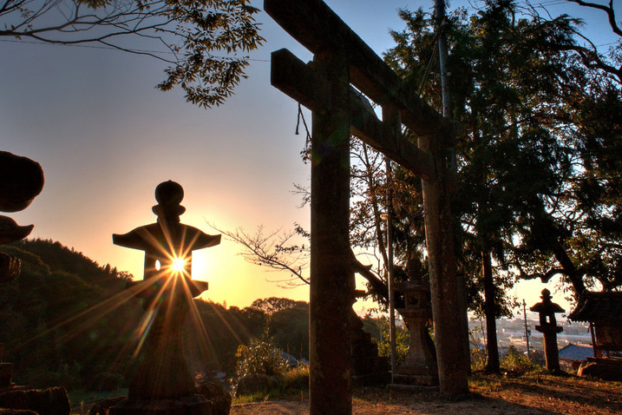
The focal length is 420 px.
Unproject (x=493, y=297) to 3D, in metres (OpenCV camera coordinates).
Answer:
(4.90, 2.42, 11.75)

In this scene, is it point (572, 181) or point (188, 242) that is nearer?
point (188, 242)

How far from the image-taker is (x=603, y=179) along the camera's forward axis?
36.9 ft

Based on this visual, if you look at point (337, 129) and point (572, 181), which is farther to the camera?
point (572, 181)

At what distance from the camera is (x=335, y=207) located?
426 centimetres

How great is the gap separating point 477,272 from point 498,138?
4.03 metres

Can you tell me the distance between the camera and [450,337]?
22.3 ft

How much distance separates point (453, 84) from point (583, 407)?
989 centimetres

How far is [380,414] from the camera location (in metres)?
5.37

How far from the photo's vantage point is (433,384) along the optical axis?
7.78m

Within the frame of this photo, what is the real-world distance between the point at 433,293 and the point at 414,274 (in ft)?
6.85

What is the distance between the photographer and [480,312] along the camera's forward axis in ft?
43.6

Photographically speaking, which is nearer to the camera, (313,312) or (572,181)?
(313,312)

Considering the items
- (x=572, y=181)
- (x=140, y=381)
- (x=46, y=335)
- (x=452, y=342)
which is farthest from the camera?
(x=46, y=335)

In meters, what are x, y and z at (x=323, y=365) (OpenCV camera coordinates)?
(0.11, 1.48, 4.00)

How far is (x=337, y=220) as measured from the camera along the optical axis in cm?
424

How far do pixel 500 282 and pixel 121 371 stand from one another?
41.8ft

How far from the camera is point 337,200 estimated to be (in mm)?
4275

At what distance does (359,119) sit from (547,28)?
12.3 m

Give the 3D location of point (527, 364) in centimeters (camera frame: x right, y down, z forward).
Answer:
(657, 476, 1334)

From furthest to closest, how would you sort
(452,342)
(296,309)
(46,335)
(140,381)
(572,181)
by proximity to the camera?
(296,309) → (46,335) → (572,181) → (452,342) → (140,381)

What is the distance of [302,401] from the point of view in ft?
21.2

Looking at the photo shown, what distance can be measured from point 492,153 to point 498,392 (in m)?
6.28
